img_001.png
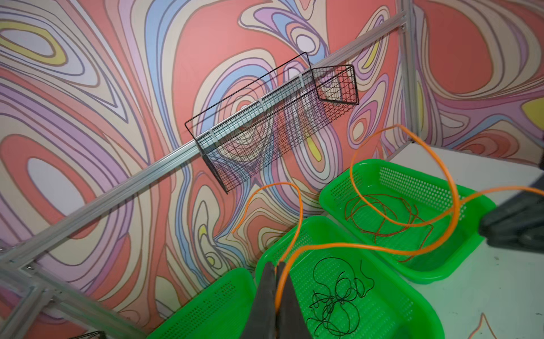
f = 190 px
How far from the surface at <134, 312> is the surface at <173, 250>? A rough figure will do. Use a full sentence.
The vector from the surface at <173, 250> to the surface at <134, 312> has a length of 0.20m.

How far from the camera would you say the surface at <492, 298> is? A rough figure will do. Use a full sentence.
The estimated depth of the surface at <492, 298> from the camera is 0.38m.

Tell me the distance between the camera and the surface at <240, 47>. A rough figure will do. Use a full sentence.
The distance from the camera to the surface at <240, 47> is 0.49m.

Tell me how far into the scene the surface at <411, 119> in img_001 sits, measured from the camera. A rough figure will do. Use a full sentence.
The distance from the camera to the surface at <411, 119> in img_001 is 0.81m.

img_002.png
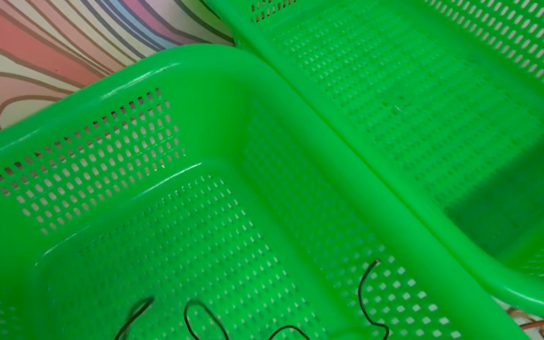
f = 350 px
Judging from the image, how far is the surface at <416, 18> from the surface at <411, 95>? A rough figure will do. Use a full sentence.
A straight line from the surface at <416, 18> to the surface at <411, 95> would be 0.11m long.

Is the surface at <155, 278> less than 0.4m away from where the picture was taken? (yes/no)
yes

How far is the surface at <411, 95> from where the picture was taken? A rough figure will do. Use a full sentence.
The picture puts the surface at <411, 95> at a depth of 0.37m.

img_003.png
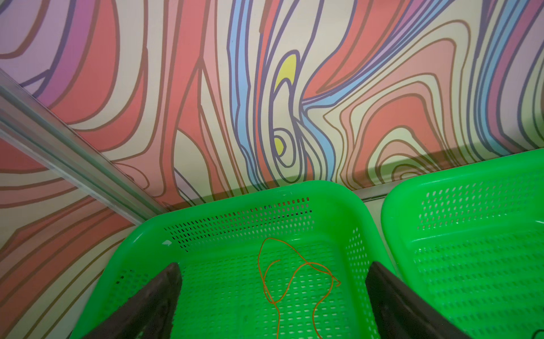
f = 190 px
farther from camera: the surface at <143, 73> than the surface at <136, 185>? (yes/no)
no

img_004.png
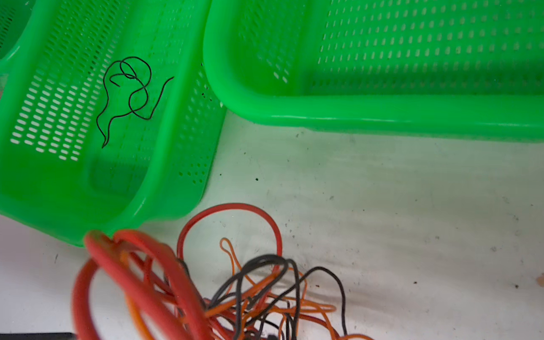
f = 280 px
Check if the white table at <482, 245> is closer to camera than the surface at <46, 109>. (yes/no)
yes

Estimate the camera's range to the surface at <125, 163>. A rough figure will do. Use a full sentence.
The z-distance from the camera to the surface at <125, 163> is 0.33m.

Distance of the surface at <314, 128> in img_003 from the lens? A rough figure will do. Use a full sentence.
In camera coordinates, the surface at <314, 128> in img_003 has a depth of 0.29m.

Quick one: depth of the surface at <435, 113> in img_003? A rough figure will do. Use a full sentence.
Relative to the camera, the surface at <435, 113> in img_003 sits at a depth of 0.28m.

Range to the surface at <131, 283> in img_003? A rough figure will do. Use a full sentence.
In camera coordinates, the surface at <131, 283> in img_003 has a depth of 0.29m.

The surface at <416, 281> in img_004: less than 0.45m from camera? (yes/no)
yes

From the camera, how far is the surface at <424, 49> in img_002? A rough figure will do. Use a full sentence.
The estimated depth of the surface at <424, 49> in img_002 from the camera is 0.40m.

